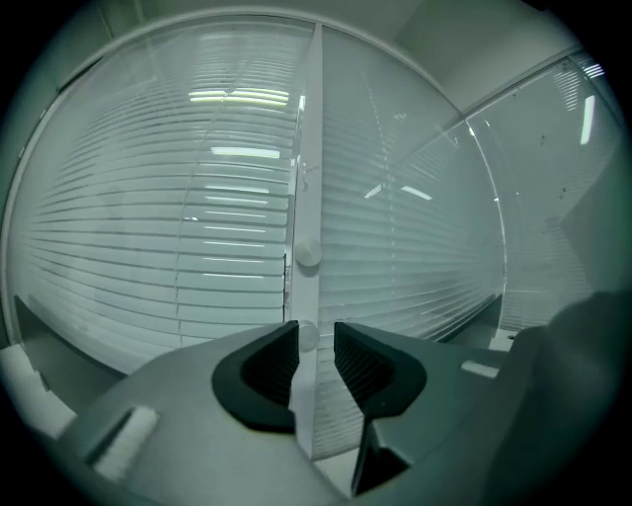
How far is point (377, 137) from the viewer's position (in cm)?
26.2

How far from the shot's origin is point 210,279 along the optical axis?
153 millimetres

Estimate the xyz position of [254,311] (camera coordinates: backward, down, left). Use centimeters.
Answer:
(-16.8, 7.4, 7.6)

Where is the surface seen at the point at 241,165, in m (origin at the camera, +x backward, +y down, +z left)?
(-0.166, -0.111, 0.097)

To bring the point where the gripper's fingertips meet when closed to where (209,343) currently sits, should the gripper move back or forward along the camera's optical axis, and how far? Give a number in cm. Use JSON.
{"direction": "back", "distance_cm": 4.6}

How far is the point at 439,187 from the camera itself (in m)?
0.323

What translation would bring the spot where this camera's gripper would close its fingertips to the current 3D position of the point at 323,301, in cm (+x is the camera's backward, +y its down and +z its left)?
(-8.8, 1.6, -0.2)

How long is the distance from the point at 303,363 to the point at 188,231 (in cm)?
21.2

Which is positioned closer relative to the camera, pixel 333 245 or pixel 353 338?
pixel 353 338

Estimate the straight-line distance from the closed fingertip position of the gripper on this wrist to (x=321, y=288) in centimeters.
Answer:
8.8

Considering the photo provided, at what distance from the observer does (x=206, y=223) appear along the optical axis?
0.495ft

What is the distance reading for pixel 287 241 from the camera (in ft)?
0.591

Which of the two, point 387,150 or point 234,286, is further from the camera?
point 387,150

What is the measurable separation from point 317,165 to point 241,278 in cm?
17.4

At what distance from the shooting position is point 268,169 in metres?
0.177

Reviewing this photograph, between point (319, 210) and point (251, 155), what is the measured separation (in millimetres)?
120

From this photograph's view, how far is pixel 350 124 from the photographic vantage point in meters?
0.241

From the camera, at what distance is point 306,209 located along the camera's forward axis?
0.173 m

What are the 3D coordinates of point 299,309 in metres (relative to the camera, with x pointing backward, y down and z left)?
(-0.163, 0.067, 0.019)

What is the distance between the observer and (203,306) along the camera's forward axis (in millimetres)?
147

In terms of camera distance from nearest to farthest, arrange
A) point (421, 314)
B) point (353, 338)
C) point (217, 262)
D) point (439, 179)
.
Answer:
point (353, 338) < point (217, 262) < point (421, 314) < point (439, 179)

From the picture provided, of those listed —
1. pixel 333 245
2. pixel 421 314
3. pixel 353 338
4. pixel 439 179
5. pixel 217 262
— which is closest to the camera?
pixel 353 338

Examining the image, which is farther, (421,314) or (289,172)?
(421,314)

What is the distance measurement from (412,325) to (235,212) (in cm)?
35.9

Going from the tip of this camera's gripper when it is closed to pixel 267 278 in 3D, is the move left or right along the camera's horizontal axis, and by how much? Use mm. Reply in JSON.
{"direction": "left", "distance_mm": 69}

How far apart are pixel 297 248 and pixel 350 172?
166mm

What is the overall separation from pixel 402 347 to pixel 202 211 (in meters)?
0.220
